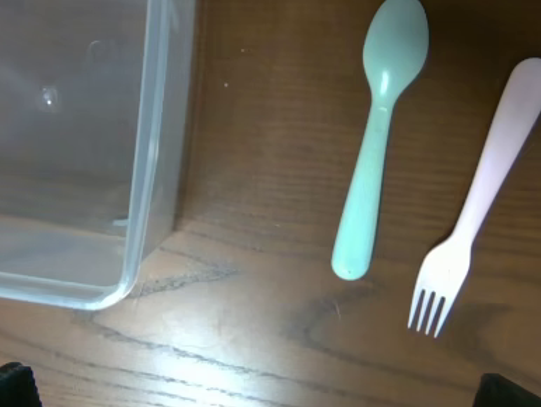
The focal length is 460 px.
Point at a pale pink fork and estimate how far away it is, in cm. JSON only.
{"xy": [443, 268], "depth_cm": 26.1}
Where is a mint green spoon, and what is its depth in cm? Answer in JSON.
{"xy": [397, 44], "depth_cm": 24.1}
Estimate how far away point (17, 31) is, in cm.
26.9
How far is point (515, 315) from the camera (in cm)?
26.5
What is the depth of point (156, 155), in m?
0.272
